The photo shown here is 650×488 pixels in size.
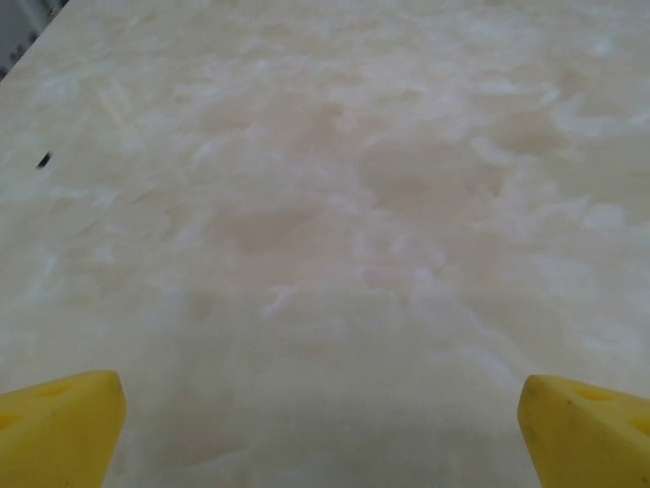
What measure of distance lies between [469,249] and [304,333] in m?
0.082

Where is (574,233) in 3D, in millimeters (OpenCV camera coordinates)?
(114, -6, 177)

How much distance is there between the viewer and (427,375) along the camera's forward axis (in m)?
0.150

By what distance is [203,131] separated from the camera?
23.6 cm

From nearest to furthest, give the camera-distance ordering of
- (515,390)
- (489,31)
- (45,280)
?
(515,390)
(45,280)
(489,31)

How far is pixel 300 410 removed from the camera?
5.80 inches

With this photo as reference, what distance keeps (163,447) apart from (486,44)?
289mm

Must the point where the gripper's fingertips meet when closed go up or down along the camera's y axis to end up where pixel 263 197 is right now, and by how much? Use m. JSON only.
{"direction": "up", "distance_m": 0.060}

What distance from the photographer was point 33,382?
0.162 meters

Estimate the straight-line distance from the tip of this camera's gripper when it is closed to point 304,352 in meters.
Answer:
0.066

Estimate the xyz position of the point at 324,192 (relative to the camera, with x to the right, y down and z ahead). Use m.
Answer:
(0.003, -0.028, 0.203)

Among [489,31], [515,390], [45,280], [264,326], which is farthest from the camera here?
[489,31]

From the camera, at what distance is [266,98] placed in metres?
0.248

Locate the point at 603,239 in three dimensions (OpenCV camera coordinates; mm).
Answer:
(126, -4, 174)

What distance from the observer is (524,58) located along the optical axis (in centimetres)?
24.8

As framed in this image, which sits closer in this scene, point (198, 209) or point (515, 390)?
point (515, 390)

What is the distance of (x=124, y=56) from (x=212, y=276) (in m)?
0.211

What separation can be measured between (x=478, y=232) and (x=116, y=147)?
0.207m

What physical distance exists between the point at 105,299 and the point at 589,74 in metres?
0.291

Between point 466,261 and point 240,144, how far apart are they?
5.42 inches

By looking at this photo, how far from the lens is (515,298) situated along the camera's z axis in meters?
0.163

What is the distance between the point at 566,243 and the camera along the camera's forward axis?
17.5 cm

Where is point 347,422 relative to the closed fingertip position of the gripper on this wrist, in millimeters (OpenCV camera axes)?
(10, 29, 50)

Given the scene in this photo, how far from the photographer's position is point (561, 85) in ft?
0.757

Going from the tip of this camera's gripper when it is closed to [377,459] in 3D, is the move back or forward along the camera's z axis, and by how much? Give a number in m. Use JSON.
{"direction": "forward", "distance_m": 0.043}

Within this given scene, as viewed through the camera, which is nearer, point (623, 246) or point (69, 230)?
point (623, 246)
